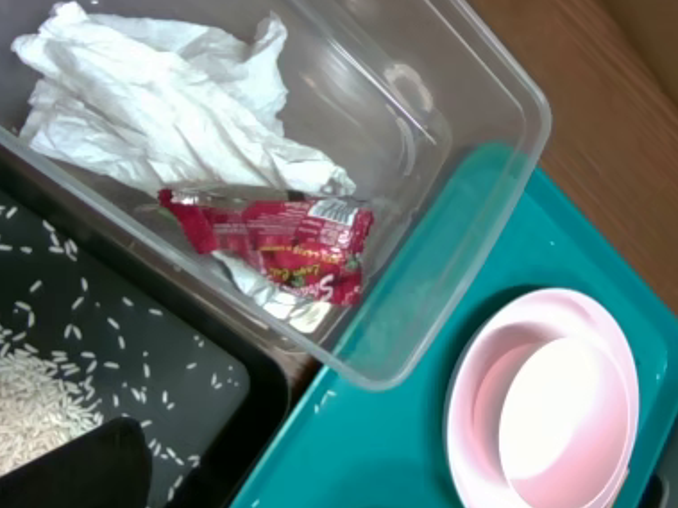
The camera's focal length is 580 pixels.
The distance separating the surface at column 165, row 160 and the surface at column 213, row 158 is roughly 0.022m.
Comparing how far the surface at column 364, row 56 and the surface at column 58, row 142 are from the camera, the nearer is the surface at column 58, row 142.
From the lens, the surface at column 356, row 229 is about 0.338m away.
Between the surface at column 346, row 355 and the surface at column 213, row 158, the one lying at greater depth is the surface at column 346, row 355.
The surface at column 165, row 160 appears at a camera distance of 0.291m.
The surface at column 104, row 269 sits 0.317m from the camera.
